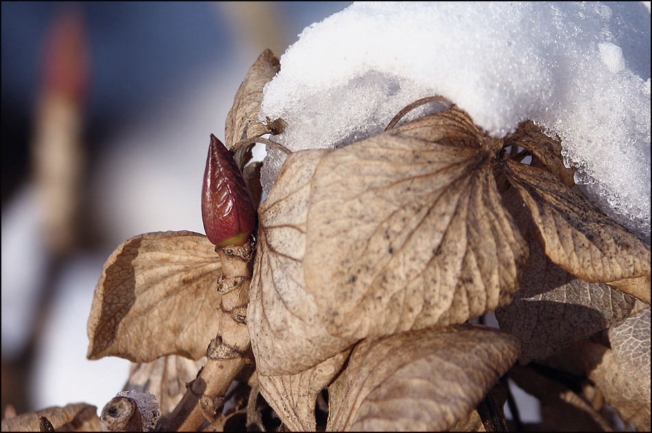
Estimate the actual length of the glossy red bud scale at x=226, y=200. Reply in plain English. The overall length of the glossy red bud scale at x=226, y=200 works out to 13 mm.
Looking at the glossy red bud scale at x=226, y=200, how wide is it? Reply in plain English. The glossy red bud scale at x=226, y=200 is approximately 6 mm in width.
